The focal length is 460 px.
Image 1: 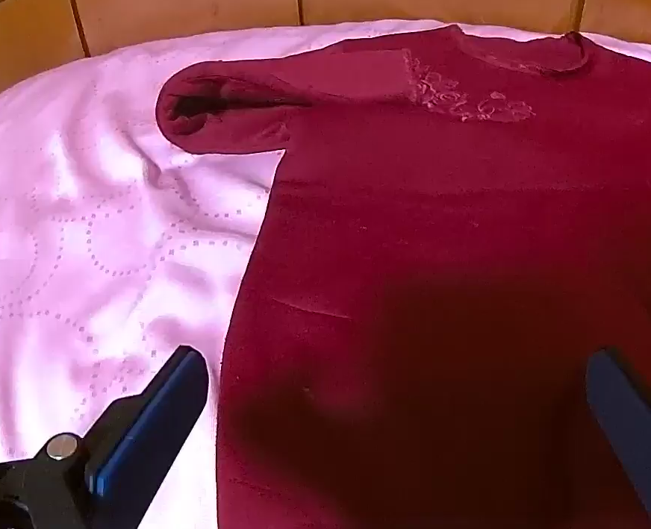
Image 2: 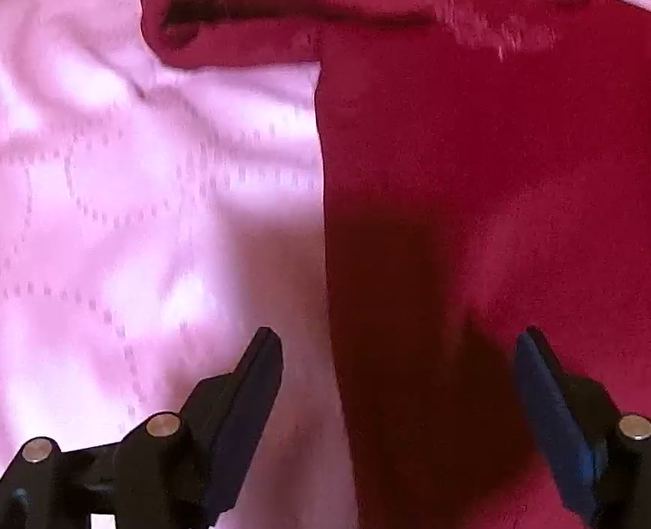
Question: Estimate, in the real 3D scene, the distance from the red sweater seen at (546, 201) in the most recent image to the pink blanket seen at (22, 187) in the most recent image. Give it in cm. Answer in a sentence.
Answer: I'd say 28.0 cm.

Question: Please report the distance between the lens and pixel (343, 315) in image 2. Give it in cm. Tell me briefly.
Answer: 17.5 cm from the camera.

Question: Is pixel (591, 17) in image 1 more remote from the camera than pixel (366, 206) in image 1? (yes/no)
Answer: Yes

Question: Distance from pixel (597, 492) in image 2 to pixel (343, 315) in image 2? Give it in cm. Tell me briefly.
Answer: Around 12.2 cm, point to point.

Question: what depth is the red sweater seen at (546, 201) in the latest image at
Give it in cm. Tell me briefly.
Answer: Roughly 20.4 cm from the viewpoint.

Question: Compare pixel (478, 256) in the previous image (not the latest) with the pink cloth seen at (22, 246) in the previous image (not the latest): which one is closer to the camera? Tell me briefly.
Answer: pixel (478, 256) in the previous image (not the latest)

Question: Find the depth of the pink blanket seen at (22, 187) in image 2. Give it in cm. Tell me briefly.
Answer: Maybe 21.6 cm.

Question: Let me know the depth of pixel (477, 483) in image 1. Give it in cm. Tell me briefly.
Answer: Depth: 17.3 cm.

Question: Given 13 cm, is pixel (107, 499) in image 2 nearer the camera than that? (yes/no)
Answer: Yes

